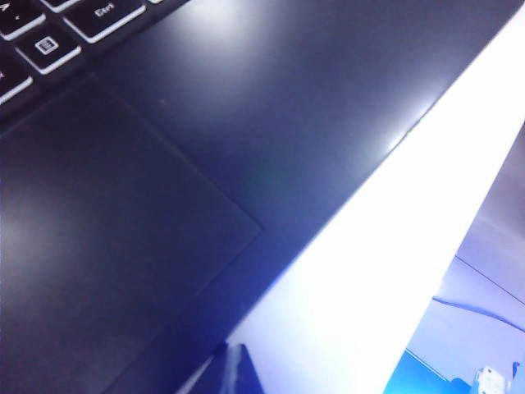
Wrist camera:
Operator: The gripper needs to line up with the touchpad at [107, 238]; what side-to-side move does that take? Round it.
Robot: 3 cm left to line up with the touchpad at [107, 238].
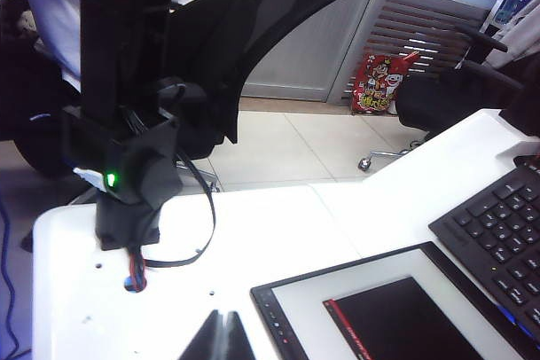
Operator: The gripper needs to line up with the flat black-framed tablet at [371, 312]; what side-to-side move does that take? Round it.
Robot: 11 cm right to line up with the flat black-framed tablet at [371, 312].
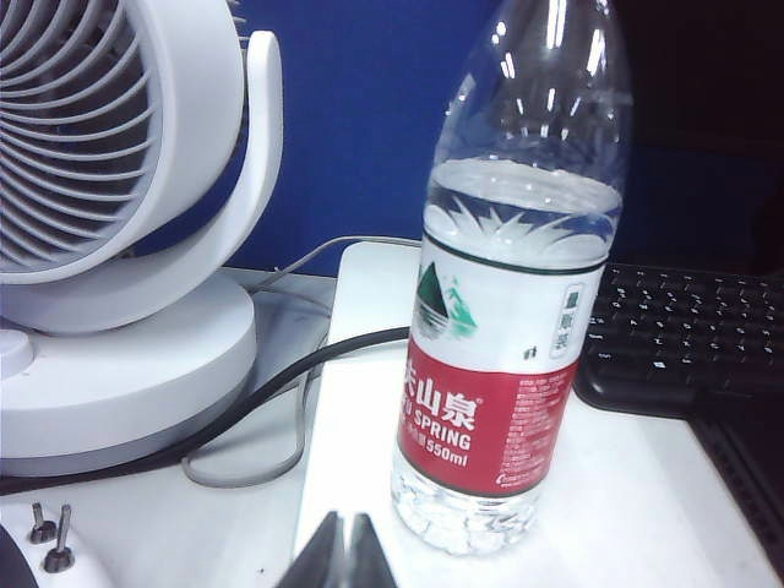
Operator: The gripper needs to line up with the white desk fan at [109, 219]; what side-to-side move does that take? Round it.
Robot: 13 cm left to line up with the white desk fan at [109, 219].
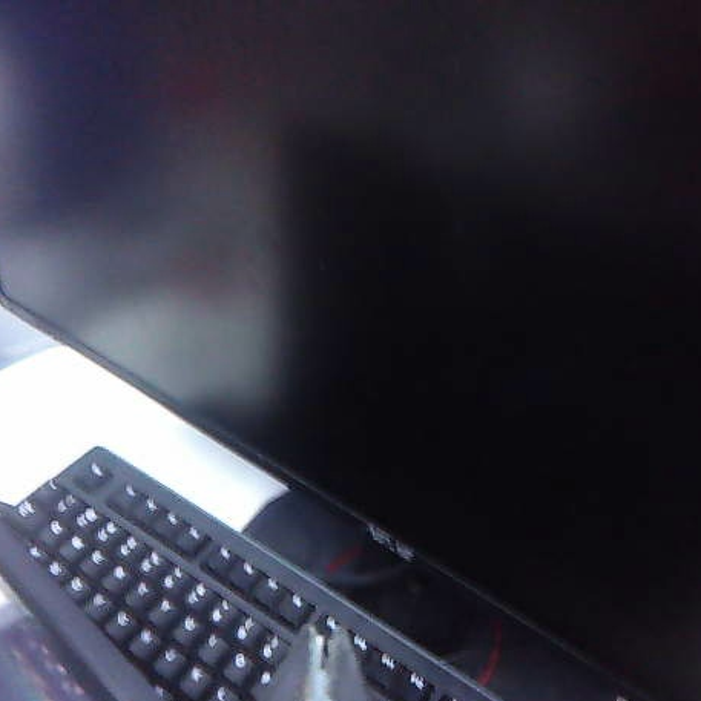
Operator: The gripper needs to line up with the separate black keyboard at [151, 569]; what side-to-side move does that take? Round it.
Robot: 14 cm left to line up with the separate black keyboard at [151, 569].
